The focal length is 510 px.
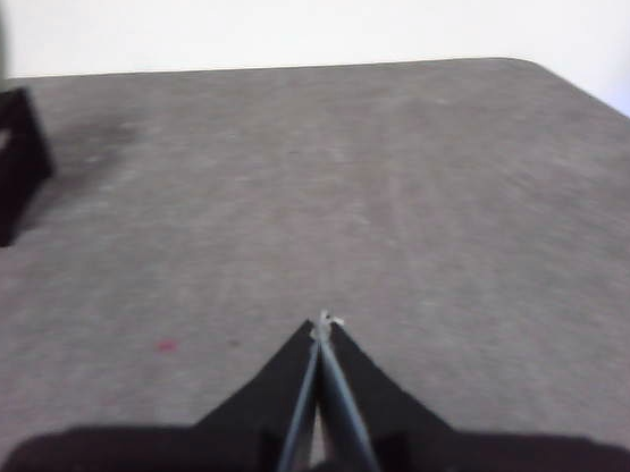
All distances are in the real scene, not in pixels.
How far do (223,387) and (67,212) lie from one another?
22.6 centimetres

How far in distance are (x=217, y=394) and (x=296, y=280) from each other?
0.315ft

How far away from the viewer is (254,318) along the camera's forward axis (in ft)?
1.003

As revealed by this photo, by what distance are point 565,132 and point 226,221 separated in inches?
14.45

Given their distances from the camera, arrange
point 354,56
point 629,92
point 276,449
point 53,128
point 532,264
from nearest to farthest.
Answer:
point 276,449 < point 532,264 < point 53,128 < point 354,56 < point 629,92

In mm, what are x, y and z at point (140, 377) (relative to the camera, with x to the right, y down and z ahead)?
(-91, 74, 271)

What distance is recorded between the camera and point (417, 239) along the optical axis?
37.0 cm

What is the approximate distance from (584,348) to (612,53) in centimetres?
64.8

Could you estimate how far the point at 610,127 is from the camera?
53.4cm

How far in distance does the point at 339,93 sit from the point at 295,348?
22.25 inches

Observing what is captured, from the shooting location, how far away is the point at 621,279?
33.1 centimetres

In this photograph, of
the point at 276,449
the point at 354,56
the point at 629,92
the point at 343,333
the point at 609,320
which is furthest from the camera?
the point at 629,92

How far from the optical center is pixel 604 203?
40.9 centimetres

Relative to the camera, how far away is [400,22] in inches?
27.73

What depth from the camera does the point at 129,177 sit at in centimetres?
45.6

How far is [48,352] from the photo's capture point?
0.937 ft

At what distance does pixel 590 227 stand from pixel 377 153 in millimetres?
198

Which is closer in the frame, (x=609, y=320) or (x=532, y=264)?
(x=609, y=320)

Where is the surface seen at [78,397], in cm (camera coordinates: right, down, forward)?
(-11.8, 8.1, 26.1)

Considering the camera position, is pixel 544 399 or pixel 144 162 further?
pixel 144 162

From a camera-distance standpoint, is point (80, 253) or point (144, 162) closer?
point (80, 253)

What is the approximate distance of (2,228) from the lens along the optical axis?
14.38 inches

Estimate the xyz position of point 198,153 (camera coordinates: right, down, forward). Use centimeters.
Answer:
(-11.3, -7.9, 49.5)
